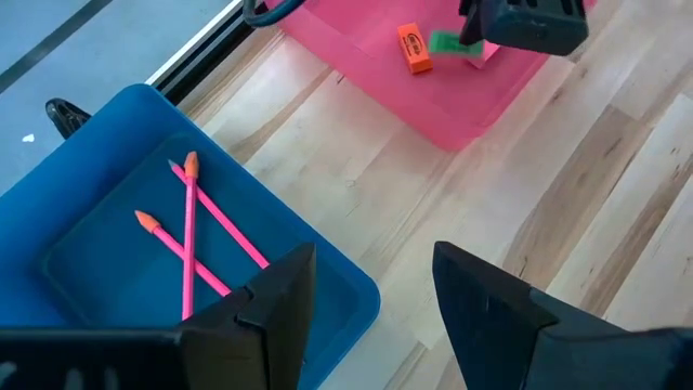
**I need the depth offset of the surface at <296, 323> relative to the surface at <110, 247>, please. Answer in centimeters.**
About -22.3 centimetres

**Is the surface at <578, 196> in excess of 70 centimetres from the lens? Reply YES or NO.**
NO

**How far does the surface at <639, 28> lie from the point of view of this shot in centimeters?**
About 34.6 centimetres

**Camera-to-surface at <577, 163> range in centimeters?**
About 31.1 centimetres

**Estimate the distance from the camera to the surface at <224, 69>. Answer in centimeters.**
About 35.0 centimetres

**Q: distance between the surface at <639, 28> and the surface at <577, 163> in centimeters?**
About 16.5 centimetres

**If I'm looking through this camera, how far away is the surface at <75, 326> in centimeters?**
About 28.0 centimetres

